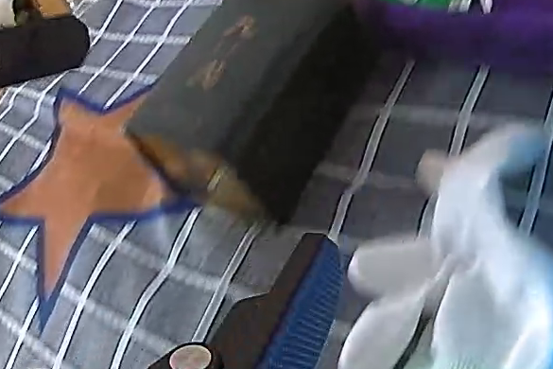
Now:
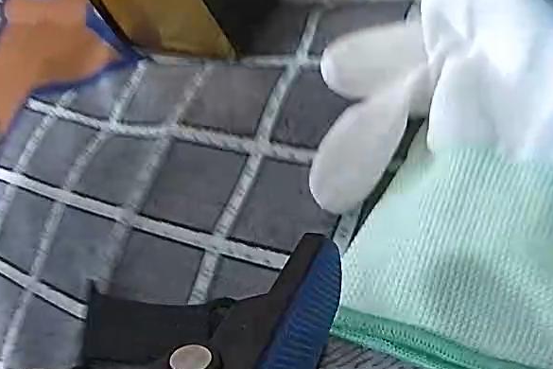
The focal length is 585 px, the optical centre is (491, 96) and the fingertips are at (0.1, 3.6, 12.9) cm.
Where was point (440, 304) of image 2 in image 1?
out of view
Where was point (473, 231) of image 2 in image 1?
out of view
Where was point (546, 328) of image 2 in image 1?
out of view
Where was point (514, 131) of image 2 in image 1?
[498, 350]
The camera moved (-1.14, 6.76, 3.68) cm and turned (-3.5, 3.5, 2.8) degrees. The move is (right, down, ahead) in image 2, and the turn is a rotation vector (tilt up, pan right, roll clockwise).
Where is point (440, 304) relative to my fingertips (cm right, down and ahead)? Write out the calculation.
In image 1: out of view, so can't triangulate
Estimated depth ≈ 13.9 cm
Right of the camera ≈ -1.3 cm
Down from the camera ≈ 5.2 cm
Offset = (right, down, depth) − fingertips = (-1.3, 5.2, 13.9) − (0.1, 3.6, 12.9) = (-1.4, 1.6, 1.0) cm
Between the fingers? maybe
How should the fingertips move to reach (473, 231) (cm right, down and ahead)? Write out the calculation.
In image 1: out of view, so can't triangulate
Estimated depth ≈ 14.8 cm
Right of the camera = (x − centre x) × depth / focal length = (473 − 491) × 14.8 / 585 = -0.5 cm
Down from the camera = (y − centre y) × depth / focal length = (231 − 96) × 14.8 / 585 = 3.4 cm
Offset = (right, down, depth) − fingertips = (-0.5, 3.4, 14.8) − (0.1, 3.6, 12.9) = (-0.6, -0.2, 1.9) cm
Between the fingers? no
